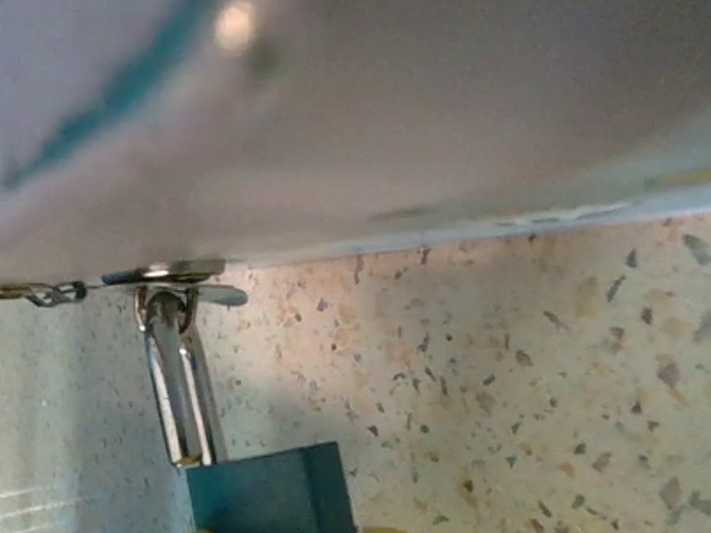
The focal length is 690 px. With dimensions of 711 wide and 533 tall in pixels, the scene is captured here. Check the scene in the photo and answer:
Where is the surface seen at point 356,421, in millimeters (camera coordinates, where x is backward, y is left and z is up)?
(-129, 0, -29)

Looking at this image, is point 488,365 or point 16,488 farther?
point 16,488

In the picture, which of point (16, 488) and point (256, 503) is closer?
point (256, 503)

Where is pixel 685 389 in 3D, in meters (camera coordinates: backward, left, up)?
(-0.081, -0.038, -0.014)

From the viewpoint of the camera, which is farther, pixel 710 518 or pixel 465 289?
pixel 465 289

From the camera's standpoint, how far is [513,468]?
0.329ft

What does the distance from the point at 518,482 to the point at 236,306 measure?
8.5 cm

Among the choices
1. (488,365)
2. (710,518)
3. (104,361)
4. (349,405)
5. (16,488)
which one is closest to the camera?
(710,518)

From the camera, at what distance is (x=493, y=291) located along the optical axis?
0.337 feet

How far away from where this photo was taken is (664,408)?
83mm

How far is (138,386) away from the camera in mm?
218

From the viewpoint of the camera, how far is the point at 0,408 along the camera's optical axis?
1.348ft

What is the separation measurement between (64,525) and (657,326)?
0.992 feet

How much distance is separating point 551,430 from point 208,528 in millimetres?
49

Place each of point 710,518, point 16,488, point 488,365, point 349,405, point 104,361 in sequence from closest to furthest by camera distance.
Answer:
1. point 710,518
2. point 488,365
3. point 349,405
4. point 104,361
5. point 16,488

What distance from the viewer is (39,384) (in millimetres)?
324

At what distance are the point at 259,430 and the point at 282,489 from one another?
73mm

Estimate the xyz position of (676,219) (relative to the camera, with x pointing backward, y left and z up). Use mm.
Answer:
(-82, -36, 5)

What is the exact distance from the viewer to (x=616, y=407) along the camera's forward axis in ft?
0.288

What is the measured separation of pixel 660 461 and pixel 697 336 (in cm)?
1.6

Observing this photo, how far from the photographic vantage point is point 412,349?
0.381 ft

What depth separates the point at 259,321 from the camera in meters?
0.155

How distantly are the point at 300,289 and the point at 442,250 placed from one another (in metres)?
0.041
